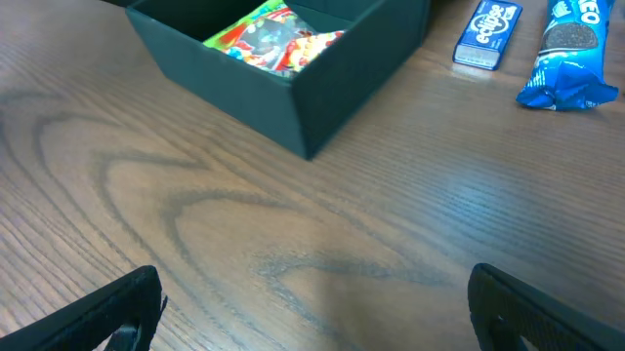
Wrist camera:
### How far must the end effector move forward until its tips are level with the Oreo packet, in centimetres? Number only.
16

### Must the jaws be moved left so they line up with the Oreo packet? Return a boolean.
false

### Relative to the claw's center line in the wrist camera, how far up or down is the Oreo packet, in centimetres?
3 up

